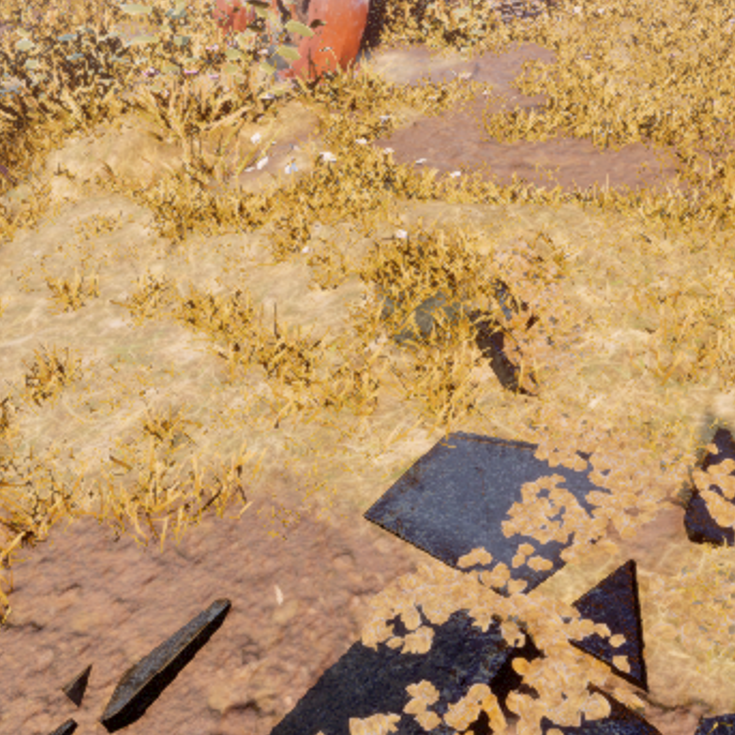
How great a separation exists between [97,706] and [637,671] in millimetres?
3810

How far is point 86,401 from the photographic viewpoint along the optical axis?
26.4ft

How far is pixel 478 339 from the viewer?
7.66 m

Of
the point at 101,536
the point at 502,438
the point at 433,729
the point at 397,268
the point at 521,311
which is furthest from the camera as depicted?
the point at 397,268

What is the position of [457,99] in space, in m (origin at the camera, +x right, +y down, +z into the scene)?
(1.97, -5.87, 14.91)

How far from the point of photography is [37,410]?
8.05 meters

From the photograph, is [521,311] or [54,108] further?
[54,108]

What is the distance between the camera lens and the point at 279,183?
10.8 m

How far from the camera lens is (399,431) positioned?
7040mm

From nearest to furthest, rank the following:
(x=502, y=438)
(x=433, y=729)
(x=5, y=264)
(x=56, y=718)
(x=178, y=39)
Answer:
(x=433, y=729) → (x=56, y=718) → (x=502, y=438) → (x=5, y=264) → (x=178, y=39)

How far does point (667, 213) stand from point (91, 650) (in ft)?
26.3

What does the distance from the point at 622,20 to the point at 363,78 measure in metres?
10.4

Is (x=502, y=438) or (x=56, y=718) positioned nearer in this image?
(x=56, y=718)

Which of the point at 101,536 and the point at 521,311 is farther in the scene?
the point at 521,311

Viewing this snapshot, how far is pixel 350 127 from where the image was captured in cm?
1343

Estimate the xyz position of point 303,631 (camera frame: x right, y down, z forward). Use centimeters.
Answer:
(-49, 202, 530)

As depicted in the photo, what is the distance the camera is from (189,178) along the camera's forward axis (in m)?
12.7

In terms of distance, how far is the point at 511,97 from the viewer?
15363 mm

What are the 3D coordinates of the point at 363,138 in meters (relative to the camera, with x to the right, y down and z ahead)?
(-0.08, -4.42, 13.14)

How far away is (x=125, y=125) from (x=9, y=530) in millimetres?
10961

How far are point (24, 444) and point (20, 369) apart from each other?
1.65 metres

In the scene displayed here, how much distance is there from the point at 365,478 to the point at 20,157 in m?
12.5

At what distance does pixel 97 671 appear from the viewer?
5.21 m
